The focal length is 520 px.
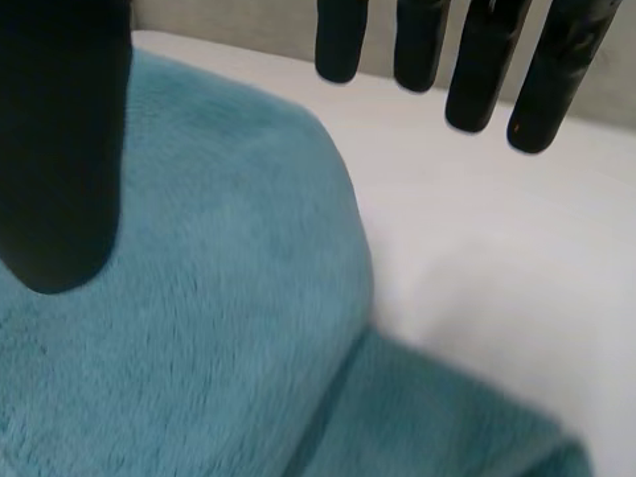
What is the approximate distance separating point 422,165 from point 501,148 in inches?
4.04

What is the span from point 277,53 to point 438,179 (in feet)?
1.526

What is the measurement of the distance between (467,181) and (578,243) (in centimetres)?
11.5

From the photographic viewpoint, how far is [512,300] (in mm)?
321

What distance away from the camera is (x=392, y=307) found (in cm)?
31.4

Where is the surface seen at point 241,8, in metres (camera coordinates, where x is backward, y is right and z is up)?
(-0.818, -0.121, 0.364)

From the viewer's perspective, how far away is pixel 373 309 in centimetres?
31.3

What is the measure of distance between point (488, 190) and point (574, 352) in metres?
0.192

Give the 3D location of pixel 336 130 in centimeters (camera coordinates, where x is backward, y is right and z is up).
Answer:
(-55.0, 2.0, 11.5)

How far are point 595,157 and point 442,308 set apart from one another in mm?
314

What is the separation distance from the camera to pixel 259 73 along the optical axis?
0.727 metres

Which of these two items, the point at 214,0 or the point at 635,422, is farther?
the point at 214,0

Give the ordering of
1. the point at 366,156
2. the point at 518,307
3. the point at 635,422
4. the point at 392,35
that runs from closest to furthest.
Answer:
the point at 635,422 < the point at 518,307 < the point at 366,156 < the point at 392,35

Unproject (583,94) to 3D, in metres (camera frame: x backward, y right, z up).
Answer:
(-0.603, 0.314, 0.171)

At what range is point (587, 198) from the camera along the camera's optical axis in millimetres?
440

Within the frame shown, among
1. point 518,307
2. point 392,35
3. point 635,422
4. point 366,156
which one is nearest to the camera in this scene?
point 635,422

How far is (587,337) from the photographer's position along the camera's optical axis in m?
0.295

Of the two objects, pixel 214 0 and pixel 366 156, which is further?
pixel 214 0

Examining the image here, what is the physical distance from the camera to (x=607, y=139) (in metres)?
0.562

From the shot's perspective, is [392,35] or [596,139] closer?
[596,139]

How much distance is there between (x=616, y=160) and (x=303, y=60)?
0.473 metres

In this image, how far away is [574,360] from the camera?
11.03 inches

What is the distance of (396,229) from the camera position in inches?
15.28
